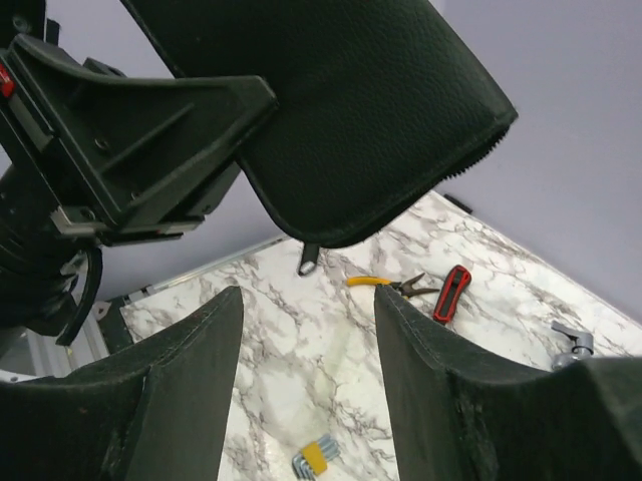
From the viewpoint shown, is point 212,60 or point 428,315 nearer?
point 212,60

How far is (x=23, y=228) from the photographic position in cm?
18.6

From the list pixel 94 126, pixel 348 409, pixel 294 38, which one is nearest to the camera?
pixel 294 38

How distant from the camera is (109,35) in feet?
1.502

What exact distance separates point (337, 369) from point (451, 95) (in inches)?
19.65

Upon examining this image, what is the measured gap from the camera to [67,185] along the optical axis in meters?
0.169

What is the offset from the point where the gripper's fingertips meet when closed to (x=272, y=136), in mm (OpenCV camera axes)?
(-14, -61, 5)

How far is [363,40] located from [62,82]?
136mm

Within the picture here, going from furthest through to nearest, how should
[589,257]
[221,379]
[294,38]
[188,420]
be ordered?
[589,257]
[294,38]
[221,379]
[188,420]

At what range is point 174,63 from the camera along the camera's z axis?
6.49 inches

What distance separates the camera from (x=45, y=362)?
54.6 cm

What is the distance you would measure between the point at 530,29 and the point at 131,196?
0.728 meters

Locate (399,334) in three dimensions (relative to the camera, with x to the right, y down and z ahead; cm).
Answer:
(1.8, 2.2, 9.5)

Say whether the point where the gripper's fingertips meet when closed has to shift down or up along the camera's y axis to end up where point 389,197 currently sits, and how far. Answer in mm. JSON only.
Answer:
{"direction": "up", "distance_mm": 35}

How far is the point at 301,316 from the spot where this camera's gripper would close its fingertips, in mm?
498

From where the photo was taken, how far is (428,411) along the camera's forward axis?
7.0 cm

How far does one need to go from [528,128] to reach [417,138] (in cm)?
69.6

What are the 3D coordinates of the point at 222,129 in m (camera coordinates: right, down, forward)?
(-0.041, -0.045, 0.158)

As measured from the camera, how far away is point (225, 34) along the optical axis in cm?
15.6

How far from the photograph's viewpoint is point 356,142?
141mm

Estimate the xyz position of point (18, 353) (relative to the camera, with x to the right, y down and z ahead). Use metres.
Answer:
(-0.434, 0.157, 0.554)

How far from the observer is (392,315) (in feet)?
0.351

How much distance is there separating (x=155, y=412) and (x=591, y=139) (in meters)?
0.760

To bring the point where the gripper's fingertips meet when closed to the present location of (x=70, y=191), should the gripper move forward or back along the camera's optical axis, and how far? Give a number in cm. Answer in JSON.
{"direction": "forward", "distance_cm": 2.0}

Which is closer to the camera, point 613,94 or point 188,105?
point 188,105

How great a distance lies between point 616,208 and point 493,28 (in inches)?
14.89

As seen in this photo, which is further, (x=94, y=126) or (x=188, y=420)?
(x=94, y=126)
